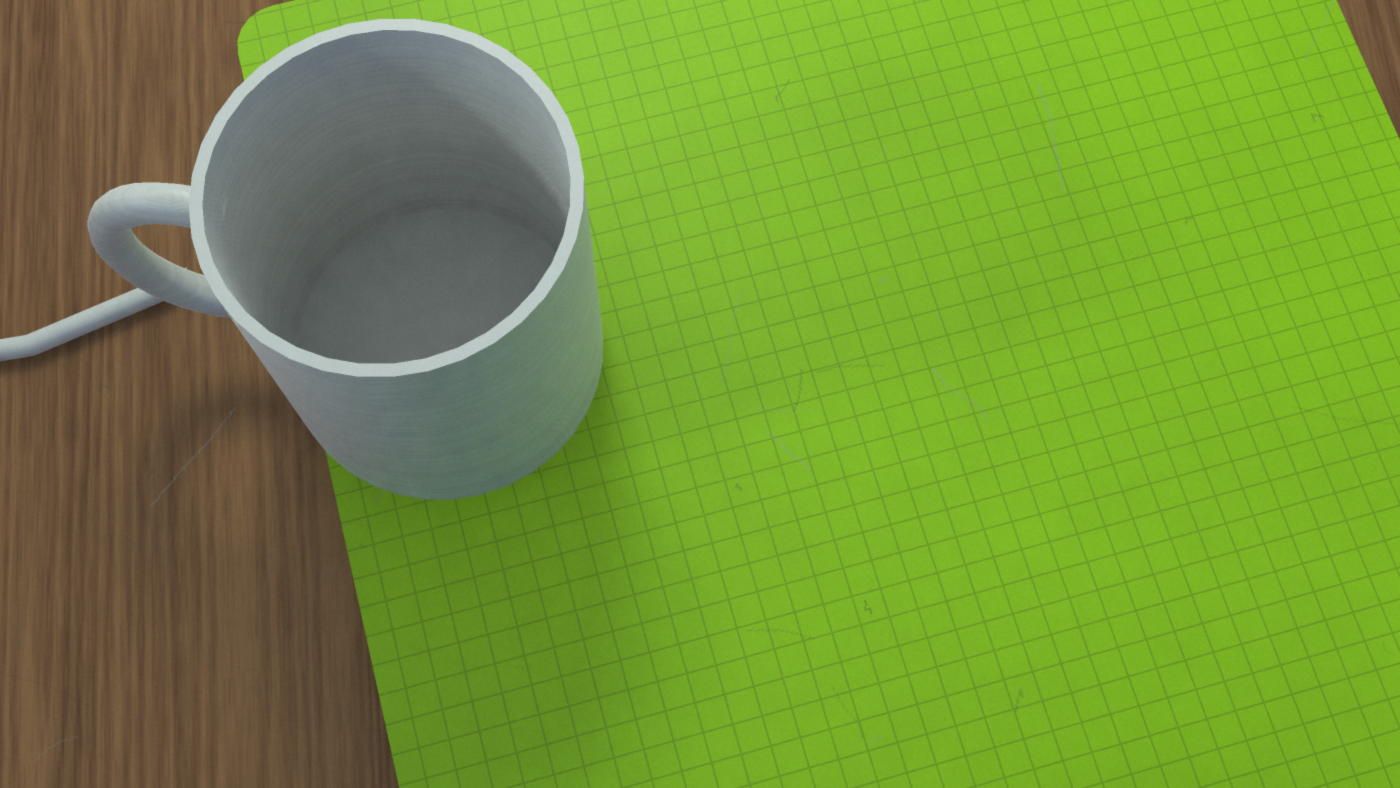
how far the mug near (392, 252) from the spot at (452, 31)
(Unit: inches) Return JSON. -> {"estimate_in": 4.1}
The spot at (516, 402) or the mug near (392, 252), which one's closer? Return JSON. -> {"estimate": "spot at (516, 402)"}
What is the distance between the camera and the spot at (51, 185) (inches)? Return JSON. -> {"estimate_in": 19.4}
Of the spot at (359, 402) and the spot at (605, 267), is the latter farther from the camera? Return JSON. -> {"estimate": true}
